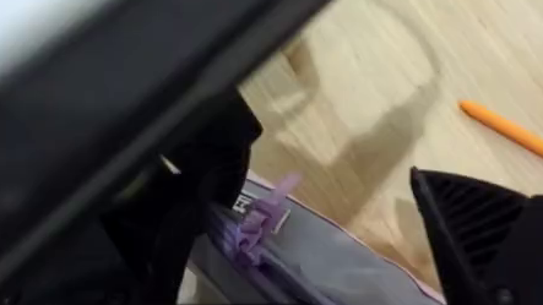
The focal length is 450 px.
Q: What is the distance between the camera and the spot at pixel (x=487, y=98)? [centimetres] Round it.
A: 32cm, roughly.
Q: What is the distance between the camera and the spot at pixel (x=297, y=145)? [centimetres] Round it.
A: 33cm, roughly.
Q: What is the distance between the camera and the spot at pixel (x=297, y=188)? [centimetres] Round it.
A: 32cm, roughly.
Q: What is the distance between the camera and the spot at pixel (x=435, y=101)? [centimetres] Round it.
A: 32cm, roughly.
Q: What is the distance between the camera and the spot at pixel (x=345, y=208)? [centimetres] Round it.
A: 32cm, roughly.
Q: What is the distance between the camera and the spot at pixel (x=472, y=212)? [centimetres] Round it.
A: 15cm, roughly.
